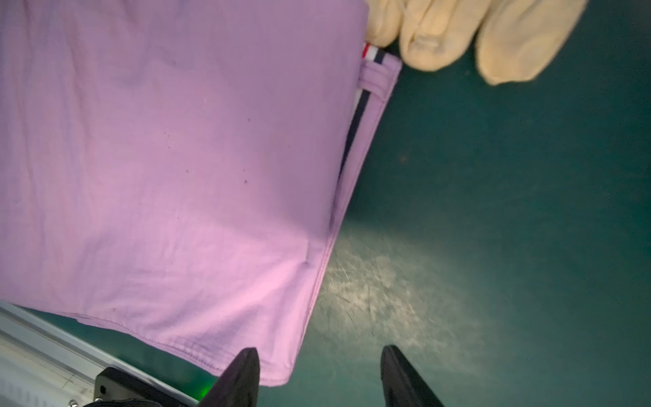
If the hand keeps moving straight where it points, how far until the fingertips are level with the beige glove located at (439,31) (centimeters)? Number only. Answer: 8.0
At what distance from the camera does the lilac folded long pants located at (158,158) appear (centimeters)? Number only. Answer: 14.9
To aim at the beige glove located at (439,31), where should the TCP go, across and up or down (centimeters)? Answer: right 6.0 and up 11.2
how far is the lilac folded long pants located at (158,158) off the gripper centerline, left or right (centimeters)? Answer: left 10.7
